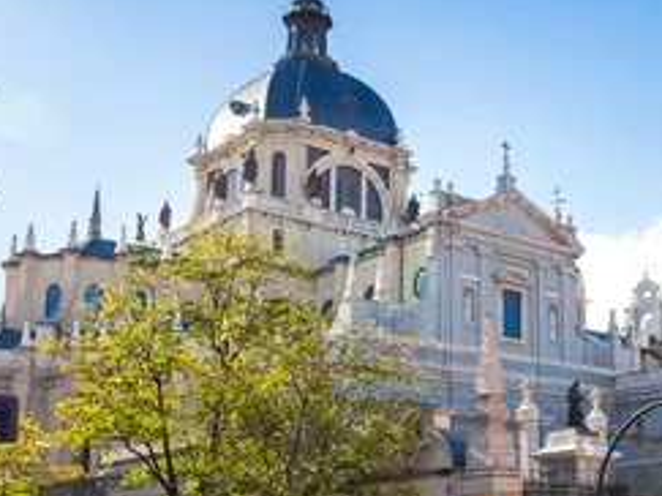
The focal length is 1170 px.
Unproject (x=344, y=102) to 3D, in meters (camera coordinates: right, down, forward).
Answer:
(0.95, -8.93, 73.81)

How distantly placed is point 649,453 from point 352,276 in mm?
22900

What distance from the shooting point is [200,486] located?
26873 mm

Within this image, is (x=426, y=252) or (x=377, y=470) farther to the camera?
(x=426, y=252)

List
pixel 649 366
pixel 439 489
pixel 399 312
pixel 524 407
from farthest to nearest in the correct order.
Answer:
pixel 649 366
pixel 399 312
pixel 524 407
pixel 439 489

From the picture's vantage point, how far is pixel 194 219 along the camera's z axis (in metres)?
73.4

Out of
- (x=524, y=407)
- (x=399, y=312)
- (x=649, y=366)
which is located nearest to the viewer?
(x=524, y=407)

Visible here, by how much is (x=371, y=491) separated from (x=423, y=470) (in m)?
1.26

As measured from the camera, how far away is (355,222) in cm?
7065

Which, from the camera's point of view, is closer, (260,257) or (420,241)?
(260,257)

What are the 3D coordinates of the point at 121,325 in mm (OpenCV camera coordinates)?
(-4924, 1882, 28773)

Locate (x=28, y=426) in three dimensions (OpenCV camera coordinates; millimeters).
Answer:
(-10213, 6146, 41444)

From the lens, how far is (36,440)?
135ft

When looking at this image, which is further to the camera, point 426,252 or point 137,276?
point 426,252

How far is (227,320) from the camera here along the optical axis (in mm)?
28096

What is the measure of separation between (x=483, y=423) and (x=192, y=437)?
681 centimetres

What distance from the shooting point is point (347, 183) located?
237ft

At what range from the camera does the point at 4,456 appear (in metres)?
39.8

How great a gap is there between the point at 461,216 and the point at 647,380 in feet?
45.2

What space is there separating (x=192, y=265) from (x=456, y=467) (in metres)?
7.97

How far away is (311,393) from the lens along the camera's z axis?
2672cm

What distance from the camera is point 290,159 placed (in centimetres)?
6951

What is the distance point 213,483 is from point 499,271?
37369 mm
